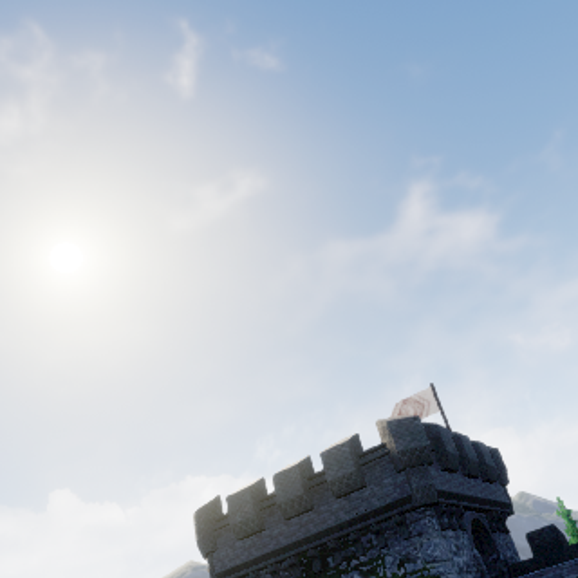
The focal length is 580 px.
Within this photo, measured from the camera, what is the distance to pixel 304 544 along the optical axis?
23.3m

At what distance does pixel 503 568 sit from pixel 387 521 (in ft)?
22.9

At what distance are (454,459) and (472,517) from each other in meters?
2.96

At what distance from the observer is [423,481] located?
21.4 m

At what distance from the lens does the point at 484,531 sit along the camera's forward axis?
2555cm

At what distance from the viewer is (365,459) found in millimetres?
22812

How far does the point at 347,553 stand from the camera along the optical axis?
22545 millimetres

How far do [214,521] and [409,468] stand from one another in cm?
972

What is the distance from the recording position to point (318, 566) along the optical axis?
22.9 m

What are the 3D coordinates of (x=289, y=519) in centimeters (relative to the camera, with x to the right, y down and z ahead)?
(9, 939, 2387)

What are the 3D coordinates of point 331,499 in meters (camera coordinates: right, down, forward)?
(1.73, 8.36, 23.16)

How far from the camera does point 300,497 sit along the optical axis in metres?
23.5

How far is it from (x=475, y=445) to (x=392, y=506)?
793 cm

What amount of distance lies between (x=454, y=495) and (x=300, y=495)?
610cm

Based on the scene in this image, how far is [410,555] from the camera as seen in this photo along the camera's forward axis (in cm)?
2113

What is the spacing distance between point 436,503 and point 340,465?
12.5 ft

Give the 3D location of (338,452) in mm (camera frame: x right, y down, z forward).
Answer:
(2012, 6492, 23071)

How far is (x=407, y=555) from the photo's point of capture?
21200mm
